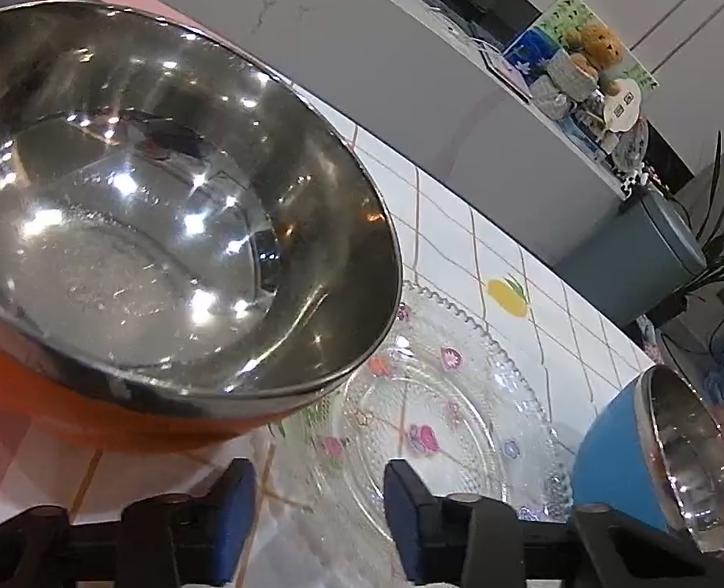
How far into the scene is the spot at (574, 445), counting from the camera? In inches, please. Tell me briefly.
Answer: The z-distance from the camera to the spot at (574, 445) is 12.0 in.
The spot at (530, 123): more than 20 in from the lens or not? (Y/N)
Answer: Y.
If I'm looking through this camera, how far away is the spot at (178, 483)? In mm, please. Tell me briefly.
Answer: Looking through the camera, the spot at (178, 483) is about 153 mm away.
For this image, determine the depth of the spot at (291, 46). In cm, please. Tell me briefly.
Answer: Looking through the camera, the spot at (291, 46) is about 126.1 cm away.
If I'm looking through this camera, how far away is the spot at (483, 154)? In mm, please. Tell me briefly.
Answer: In this image, the depth of the spot at (483, 154) is roughly 1421 mm.
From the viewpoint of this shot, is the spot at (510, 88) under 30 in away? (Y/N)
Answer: N.
